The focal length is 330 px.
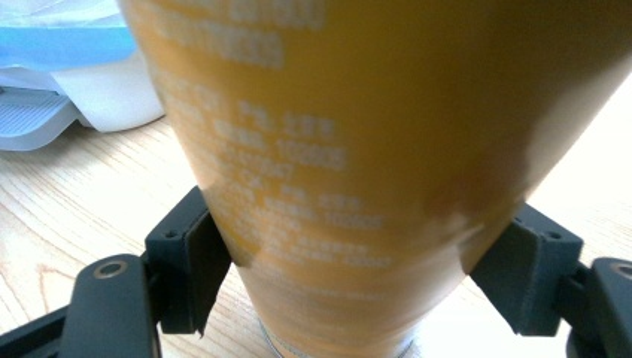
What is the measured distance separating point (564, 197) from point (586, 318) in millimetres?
133

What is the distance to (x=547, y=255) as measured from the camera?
0.066 m

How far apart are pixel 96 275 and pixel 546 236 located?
0.090 meters

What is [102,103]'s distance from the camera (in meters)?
0.189

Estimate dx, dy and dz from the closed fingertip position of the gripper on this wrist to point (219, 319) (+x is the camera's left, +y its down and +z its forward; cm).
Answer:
(4.8, 5.2, 2.1)

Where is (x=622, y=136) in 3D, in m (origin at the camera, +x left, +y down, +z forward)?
(-0.187, -0.026, 0.196)

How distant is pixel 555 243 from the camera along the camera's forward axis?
0.065 meters

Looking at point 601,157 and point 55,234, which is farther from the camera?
point 601,157

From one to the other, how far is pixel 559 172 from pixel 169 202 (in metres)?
0.215

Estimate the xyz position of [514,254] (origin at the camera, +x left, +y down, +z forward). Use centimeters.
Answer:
(-4.5, 1.7, 7.2)

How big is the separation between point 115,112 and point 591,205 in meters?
0.271

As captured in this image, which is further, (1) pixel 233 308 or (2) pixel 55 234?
(2) pixel 55 234

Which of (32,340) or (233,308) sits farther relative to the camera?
(233,308)

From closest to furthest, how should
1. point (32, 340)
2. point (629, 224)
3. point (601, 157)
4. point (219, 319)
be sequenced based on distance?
point (32, 340)
point (219, 319)
point (629, 224)
point (601, 157)

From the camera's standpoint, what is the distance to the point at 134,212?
0.554ft

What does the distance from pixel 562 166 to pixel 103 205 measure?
0.836ft

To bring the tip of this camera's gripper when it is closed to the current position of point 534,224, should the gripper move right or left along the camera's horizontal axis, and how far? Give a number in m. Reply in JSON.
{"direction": "right", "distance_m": 0.039}

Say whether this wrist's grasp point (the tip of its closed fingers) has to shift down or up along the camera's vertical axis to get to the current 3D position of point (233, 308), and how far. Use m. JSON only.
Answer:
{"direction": "down", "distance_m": 0.048}

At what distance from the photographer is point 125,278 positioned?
0.199ft

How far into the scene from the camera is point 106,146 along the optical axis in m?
0.202

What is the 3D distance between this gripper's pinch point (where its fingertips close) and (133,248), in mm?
109

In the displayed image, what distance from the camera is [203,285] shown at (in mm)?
73

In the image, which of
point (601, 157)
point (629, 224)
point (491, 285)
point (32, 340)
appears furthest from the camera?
point (601, 157)

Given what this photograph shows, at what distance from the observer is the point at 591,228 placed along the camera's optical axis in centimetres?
15.7

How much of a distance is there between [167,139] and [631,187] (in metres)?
0.266

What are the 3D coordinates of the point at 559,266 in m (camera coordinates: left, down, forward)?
(-0.051, 0.018, 0.067)

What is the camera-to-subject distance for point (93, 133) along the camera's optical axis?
21.0 centimetres
